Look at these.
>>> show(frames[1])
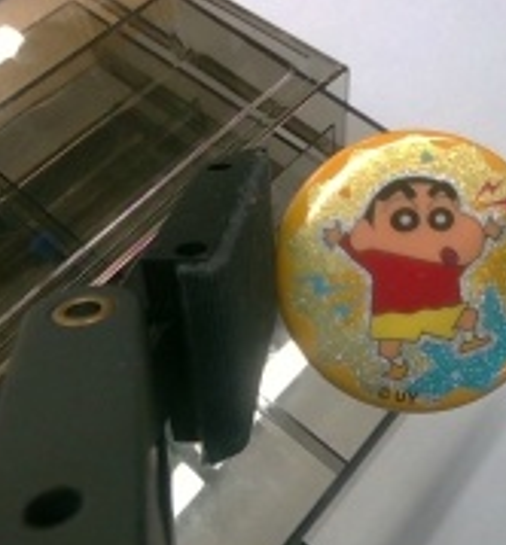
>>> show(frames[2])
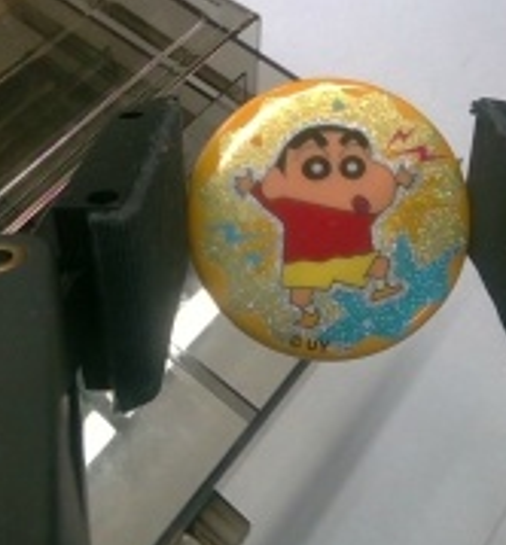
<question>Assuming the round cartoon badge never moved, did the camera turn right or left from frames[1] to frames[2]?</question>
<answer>Right.</answer>
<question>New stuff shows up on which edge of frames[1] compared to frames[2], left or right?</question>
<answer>Left.</answer>
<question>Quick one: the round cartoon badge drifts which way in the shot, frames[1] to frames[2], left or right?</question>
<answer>Left.</answer>
